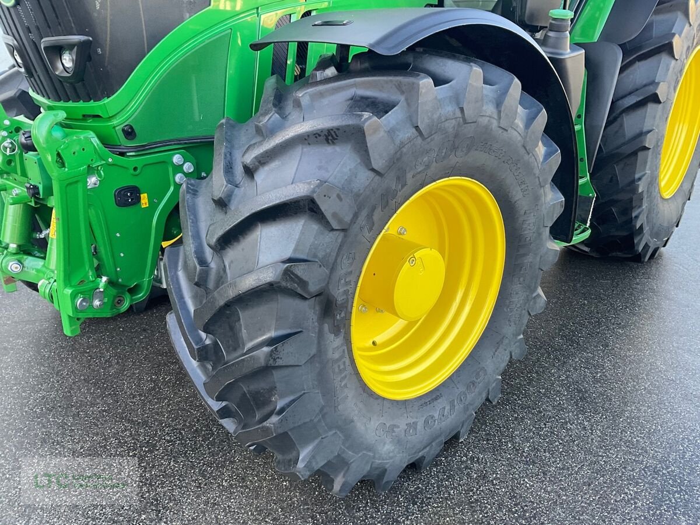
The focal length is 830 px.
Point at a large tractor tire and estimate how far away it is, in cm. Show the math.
Pixel: (364, 260)
Edge pixels: (263, 449), (476, 60)
Apparent size = sqrt((476 - 263)^2 + (449 - 60)^2) = 443 px
Physical size ≈ 143.9 cm
Depth = focal length * physical size / apparent size = 830 * 143.9 / 443 = 269.6 cm
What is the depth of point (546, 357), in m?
3.84
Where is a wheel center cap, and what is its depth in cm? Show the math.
Pixel: (403, 277)
Edge pixels: (391, 234), (415, 319)
Apparent size = sqrt((415 - 391)^2 + (319 - 234)^2) = 88 px
Physical size ≈ 31.5 cm
Depth = focal length * physical size / apparent size = 830 * 31.5 / 88 = 297.1 cm
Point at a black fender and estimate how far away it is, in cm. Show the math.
Pixel: (466, 41)
Edge pixels: (301, 18), (573, 122)
Apparent size = sqrt((573 - 301)^2 + (122 - 18)^2) = 291 px
Physical size ≈ 102.4 cm
Depth = focal length * physical size / apparent size = 830 * 102.4 / 291 = 292.1 cm
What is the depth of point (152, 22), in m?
2.90
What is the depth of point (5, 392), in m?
3.57
